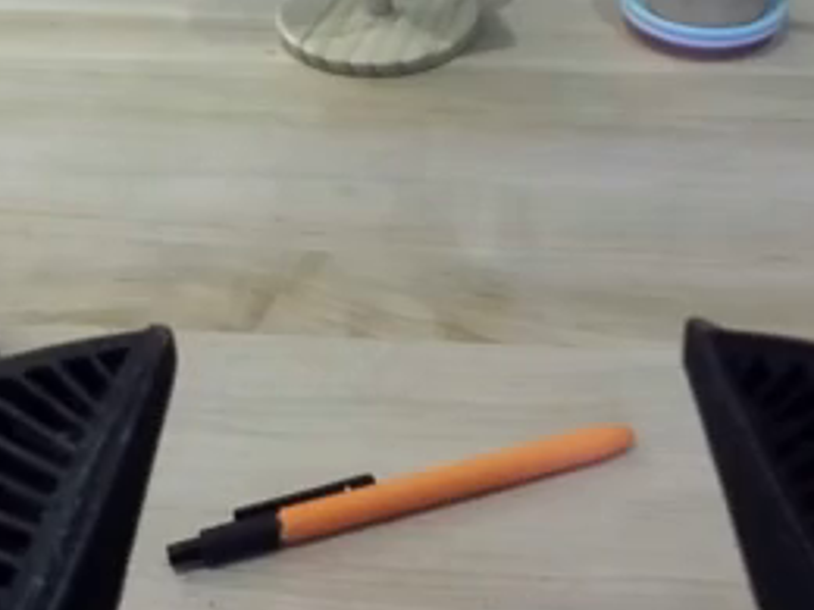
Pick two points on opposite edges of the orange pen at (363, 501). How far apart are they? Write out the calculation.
Real size ≈ 14.4 cm
Edges: (170, 553), (630, 431)
Size in pixels = √((630 - 170)² + (553 - 431)²) = 476 px
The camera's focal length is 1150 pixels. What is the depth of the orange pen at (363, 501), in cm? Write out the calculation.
Depth = focal length × real size / size in pixels = 1150 × 14.4 / 476 = 34.8 cm
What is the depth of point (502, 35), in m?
0.561
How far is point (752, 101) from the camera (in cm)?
51.3
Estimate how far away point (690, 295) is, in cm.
41.6
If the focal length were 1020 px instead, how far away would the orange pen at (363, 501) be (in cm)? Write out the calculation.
Depth = focal length × real size / size in pixels = 1020 × 14.4 / 476 = 30.9 cm
